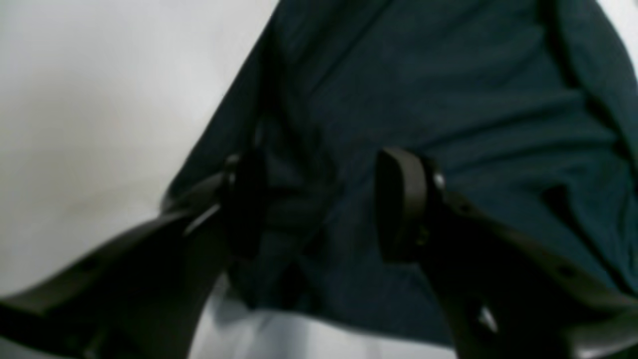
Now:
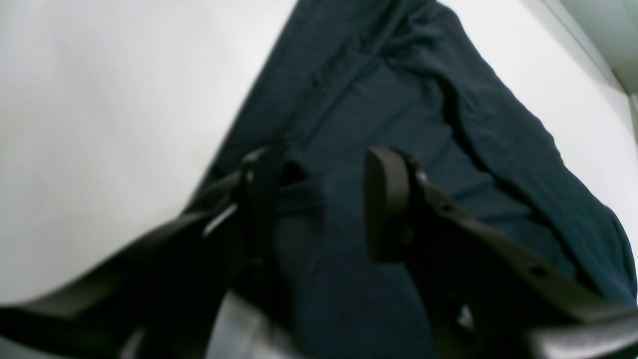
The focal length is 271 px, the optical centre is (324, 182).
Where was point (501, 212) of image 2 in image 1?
[586, 136]
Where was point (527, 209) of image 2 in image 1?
[613, 136]
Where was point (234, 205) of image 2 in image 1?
on the gripper
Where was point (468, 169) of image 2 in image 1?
[554, 82]
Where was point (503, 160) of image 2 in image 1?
[594, 77]
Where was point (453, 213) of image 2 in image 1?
on the gripper
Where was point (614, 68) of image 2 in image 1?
out of view
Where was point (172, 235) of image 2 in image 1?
on the gripper
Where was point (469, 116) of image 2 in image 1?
[562, 18]
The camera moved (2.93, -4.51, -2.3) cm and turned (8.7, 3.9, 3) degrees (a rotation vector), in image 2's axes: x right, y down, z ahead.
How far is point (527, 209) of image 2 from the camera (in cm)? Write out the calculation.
Match in image 1: (613, 136)
Lens distortion: too large to triangulate
Estimated depth ≈ 28.9 cm
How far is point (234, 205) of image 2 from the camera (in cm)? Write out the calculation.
Match in image 1: it moves with the camera, so can't triangulate
Estimated depth ≈ 8.7 cm
